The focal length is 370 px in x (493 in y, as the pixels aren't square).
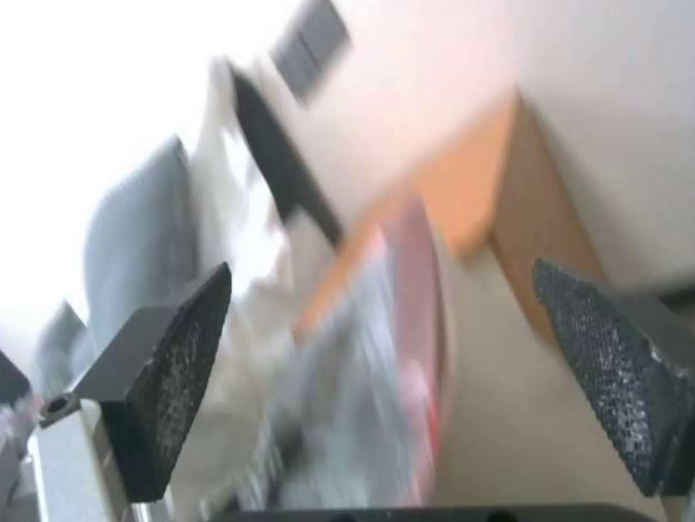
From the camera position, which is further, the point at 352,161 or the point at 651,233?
the point at 352,161

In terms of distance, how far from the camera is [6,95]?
4.043 feet

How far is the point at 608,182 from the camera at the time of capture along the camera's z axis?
2.079ft

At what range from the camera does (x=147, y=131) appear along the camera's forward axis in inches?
42.48

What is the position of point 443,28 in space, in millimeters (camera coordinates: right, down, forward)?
(170, -307, 638)

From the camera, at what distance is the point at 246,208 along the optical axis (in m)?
0.813

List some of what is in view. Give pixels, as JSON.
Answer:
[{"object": "blurred bag", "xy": [387, 345]}]

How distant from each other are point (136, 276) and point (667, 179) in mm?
949

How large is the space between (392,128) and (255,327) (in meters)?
0.413

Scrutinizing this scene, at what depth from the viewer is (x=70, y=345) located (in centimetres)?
113.9

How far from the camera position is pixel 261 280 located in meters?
0.738

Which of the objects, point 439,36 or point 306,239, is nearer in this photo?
point 439,36

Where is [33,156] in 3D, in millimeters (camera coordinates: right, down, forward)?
(-1147, -286, 1328)

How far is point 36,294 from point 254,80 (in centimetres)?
143.4

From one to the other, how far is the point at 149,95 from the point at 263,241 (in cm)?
52.2

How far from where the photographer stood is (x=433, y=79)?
683mm

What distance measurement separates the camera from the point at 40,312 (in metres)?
1.637

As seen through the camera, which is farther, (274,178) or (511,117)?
(274,178)
